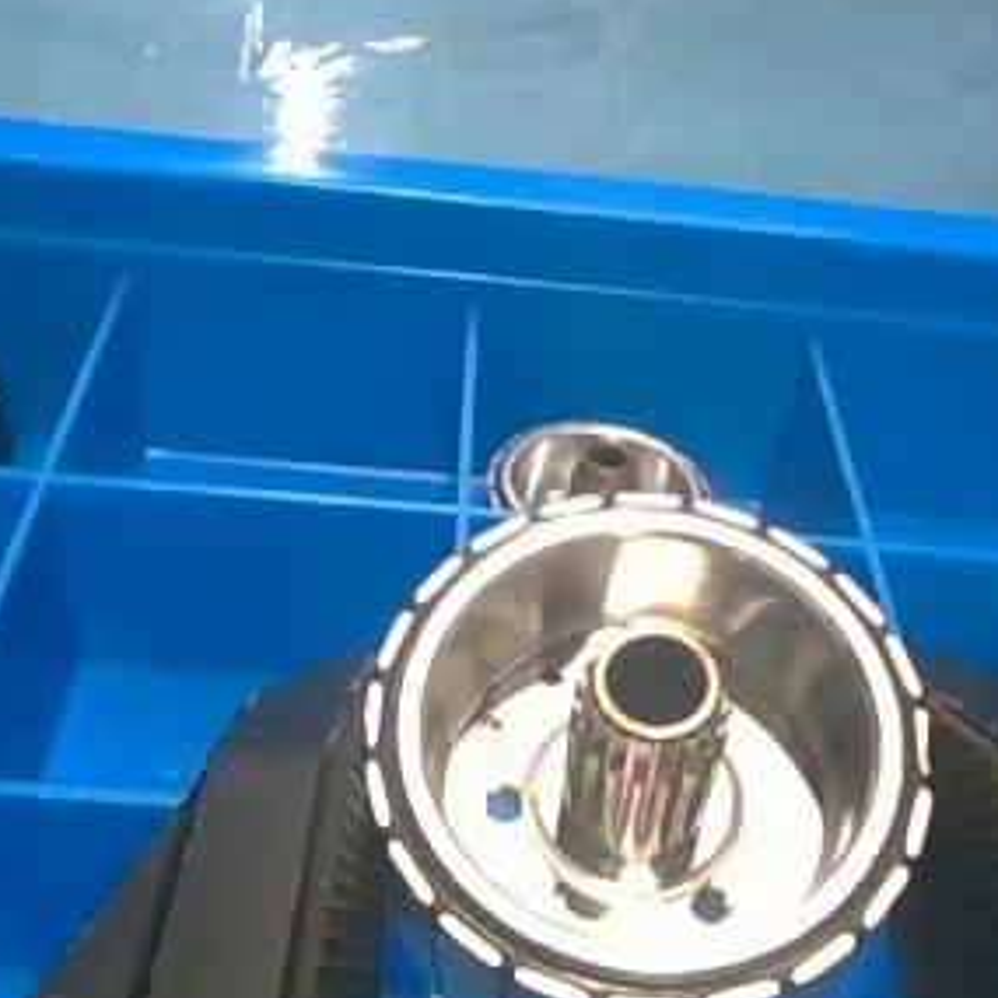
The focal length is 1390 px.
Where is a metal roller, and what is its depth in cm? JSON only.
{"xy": [646, 730], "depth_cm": 7.7}
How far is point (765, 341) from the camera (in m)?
0.216
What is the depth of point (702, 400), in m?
0.221
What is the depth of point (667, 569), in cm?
9.2
